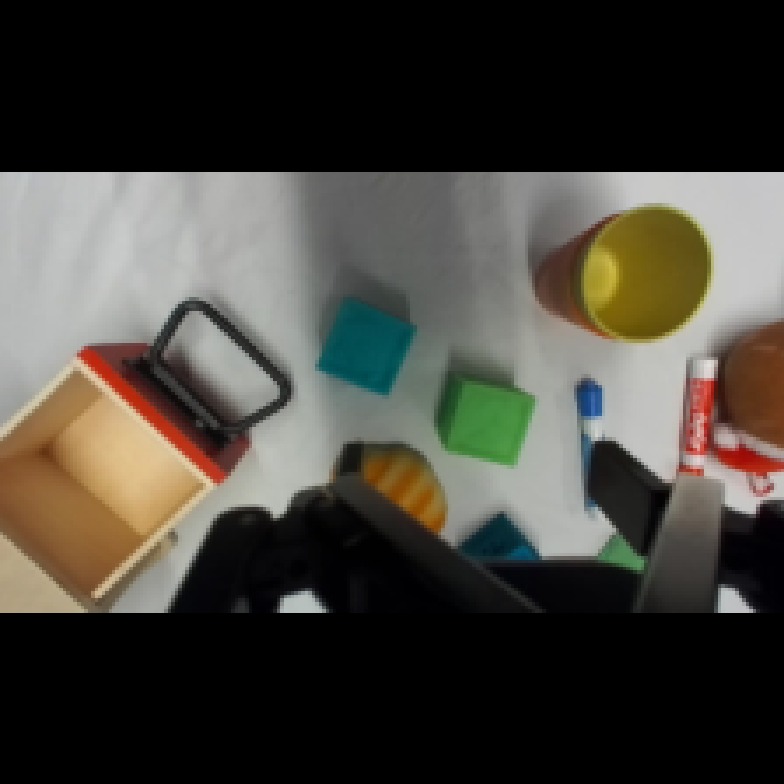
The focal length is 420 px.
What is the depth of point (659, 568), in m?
0.079
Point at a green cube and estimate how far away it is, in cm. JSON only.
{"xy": [481, 421], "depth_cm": 32.4}
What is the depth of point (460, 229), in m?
0.341
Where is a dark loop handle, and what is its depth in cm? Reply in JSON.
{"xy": [204, 418], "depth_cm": 31.3}
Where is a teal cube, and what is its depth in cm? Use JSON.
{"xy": [365, 348], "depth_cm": 30.5}
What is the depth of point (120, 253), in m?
0.329
